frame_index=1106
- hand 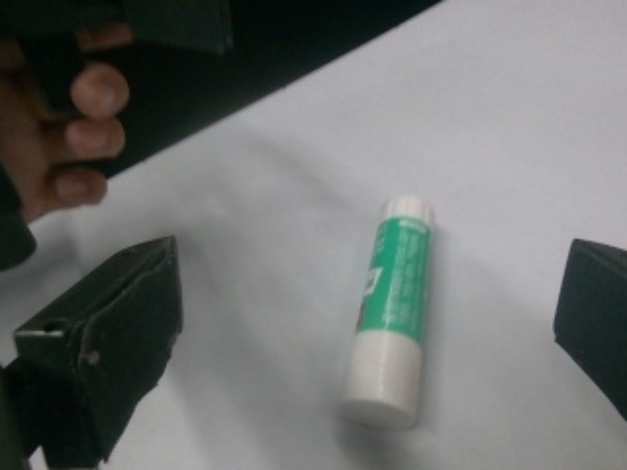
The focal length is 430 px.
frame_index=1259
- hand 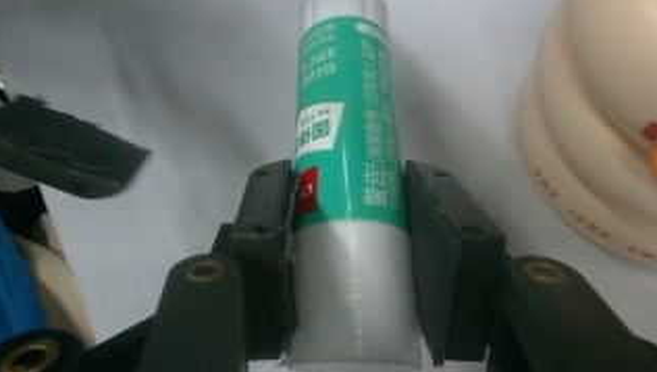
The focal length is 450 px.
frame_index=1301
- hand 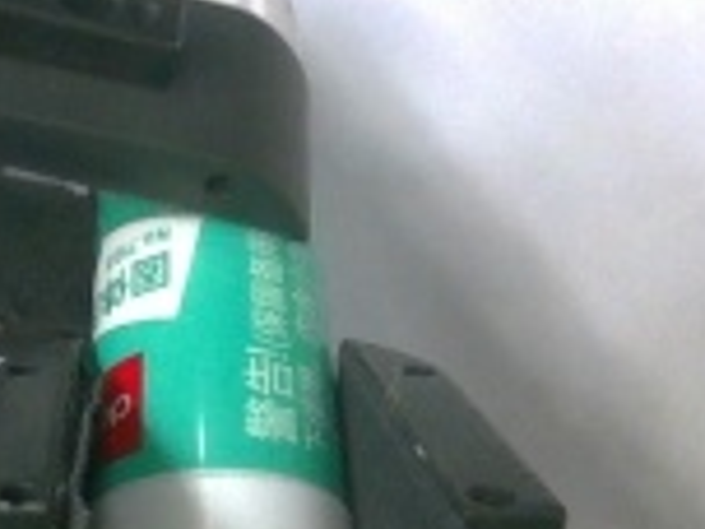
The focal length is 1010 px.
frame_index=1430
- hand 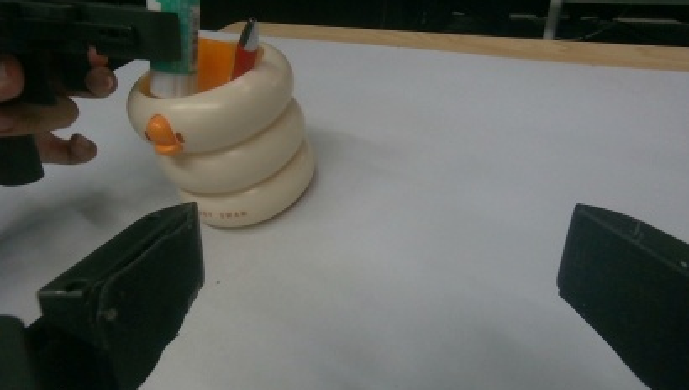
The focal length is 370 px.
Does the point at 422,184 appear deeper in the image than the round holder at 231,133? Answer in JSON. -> {"value": true}
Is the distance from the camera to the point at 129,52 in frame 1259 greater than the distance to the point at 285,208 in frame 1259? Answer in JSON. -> {"value": true}
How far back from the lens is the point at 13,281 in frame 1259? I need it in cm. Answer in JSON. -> {"value_cm": 25.9}
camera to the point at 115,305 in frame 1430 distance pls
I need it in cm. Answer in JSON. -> {"value_cm": 5.5}
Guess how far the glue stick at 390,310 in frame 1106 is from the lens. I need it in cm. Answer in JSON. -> {"value_cm": 15.6}
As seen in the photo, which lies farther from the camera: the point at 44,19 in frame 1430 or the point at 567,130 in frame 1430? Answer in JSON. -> {"value": "point at 567,130 in frame 1430"}
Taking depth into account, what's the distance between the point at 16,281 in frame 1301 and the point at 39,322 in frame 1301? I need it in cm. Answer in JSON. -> {"value_cm": 0.6}
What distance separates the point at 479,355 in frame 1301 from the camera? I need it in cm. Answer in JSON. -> {"value_cm": 19.1}
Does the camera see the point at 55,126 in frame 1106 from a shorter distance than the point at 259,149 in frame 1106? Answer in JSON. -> {"value": true}
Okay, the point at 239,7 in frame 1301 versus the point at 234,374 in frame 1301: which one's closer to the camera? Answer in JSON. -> {"value": "point at 234,374 in frame 1301"}
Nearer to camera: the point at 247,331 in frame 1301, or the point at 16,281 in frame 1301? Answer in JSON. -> {"value": "point at 247,331 in frame 1301"}
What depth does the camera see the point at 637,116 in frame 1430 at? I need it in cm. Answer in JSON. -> {"value_cm": 27.6}
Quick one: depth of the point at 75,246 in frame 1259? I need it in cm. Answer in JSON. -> {"value_cm": 21.4}
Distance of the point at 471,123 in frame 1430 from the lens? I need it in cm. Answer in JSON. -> {"value_cm": 30.3}
